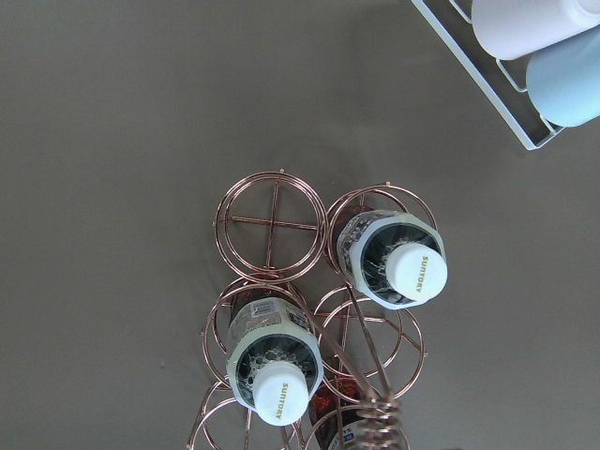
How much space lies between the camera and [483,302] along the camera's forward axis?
1.536 ft

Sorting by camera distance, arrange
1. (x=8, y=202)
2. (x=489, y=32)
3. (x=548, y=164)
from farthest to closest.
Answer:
(x=548, y=164) > (x=8, y=202) > (x=489, y=32)

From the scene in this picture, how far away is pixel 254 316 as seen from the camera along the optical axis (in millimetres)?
338

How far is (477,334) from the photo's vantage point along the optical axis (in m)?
0.47

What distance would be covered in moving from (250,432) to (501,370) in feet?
0.91

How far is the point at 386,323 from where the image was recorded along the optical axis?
1.517ft

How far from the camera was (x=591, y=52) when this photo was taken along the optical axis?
0.32 meters

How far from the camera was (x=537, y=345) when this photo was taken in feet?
1.55

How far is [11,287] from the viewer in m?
0.43

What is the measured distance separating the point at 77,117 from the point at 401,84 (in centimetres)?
32.9

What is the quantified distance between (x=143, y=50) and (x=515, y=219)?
422mm

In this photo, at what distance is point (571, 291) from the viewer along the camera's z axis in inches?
18.67

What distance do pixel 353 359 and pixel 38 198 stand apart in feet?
1.18

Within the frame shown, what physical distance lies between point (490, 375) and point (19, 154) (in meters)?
0.54

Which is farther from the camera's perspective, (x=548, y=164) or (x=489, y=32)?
(x=548, y=164)

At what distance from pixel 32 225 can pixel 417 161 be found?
0.40 metres

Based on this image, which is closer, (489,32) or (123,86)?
(489,32)

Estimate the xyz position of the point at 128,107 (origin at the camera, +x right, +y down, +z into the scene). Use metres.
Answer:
(-0.171, -0.120, 0.435)

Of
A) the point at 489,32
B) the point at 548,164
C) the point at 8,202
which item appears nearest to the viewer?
the point at 489,32

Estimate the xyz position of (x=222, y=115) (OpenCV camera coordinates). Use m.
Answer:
(-0.079, -0.113, 0.442)

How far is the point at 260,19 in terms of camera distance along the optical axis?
44.2 centimetres

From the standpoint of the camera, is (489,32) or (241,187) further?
(241,187)

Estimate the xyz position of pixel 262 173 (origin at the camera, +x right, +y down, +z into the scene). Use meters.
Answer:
(-0.039, -0.055, 0.447)
